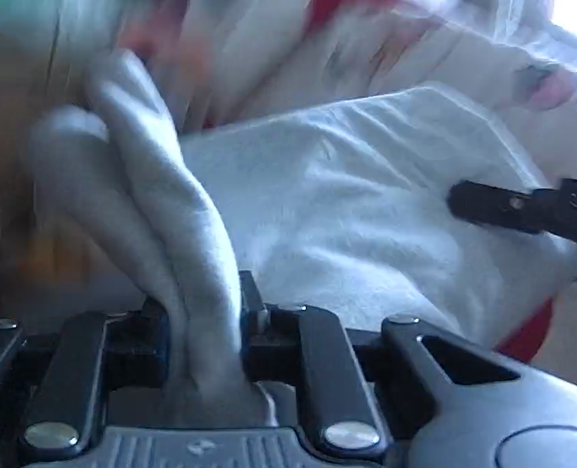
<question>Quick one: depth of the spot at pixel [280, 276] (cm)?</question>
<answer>Relative to the camera, the spot at pixel [280, 276] sits at a depth of 18.1 centimeters.</answer>
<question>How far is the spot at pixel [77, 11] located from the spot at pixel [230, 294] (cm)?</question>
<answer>The straight-line distance between the spot at pixel [77, 11] and the spot at pixel [230, 294] is 68.3 centimeters.</answer>
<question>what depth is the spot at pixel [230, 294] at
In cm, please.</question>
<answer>Seen from the camera, the spot at pixel [230, 294] lies at a depth of 11.7 centimeters.</answer>
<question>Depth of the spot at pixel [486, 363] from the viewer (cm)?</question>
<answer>The distance from the camera to the spot at pixel [486, 363] is 8.6 centimeters.</answer>
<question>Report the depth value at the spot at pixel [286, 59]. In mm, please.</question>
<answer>The spot at pixel [286, 59] is at a depth of 670 millimeters.</answer>
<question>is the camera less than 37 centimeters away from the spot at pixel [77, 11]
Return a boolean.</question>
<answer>False</answer>
